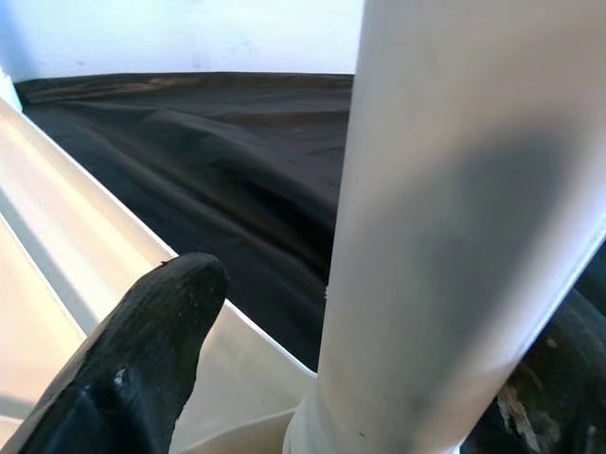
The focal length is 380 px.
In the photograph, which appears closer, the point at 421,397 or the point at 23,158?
the point at 421,397

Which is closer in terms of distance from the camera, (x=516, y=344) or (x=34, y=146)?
(x=516, y=344)

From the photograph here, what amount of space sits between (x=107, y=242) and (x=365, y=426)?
0.547 feet

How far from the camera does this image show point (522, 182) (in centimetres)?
4.8

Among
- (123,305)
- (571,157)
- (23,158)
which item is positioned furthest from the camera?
(23,158)

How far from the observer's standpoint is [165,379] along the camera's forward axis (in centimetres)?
6.7

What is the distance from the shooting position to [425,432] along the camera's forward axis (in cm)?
6.9

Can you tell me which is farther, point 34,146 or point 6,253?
point 34,146

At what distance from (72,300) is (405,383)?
153 millimetres

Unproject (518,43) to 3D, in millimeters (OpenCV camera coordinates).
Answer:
(24, -20, 42)

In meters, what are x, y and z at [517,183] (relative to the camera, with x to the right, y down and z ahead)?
(0.027, -0.005, 0.048)

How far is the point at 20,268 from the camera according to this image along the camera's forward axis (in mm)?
169

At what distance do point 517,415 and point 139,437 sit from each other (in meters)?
0.067

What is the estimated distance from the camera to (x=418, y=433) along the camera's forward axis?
0.227ft

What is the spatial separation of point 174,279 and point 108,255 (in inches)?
5.00

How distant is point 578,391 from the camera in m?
0.061

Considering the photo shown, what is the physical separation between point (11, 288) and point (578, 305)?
19.5 cm

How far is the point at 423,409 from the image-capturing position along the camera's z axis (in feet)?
0.214

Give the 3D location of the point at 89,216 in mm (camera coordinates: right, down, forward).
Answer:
(-116, -3, 204)

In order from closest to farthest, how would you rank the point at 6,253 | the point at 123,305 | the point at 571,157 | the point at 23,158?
the point at 571,157 < the point at 123,305 < the point at 6,253 < the point at 23,158

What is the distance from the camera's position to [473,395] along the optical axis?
67 mm

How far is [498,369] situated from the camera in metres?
0.066
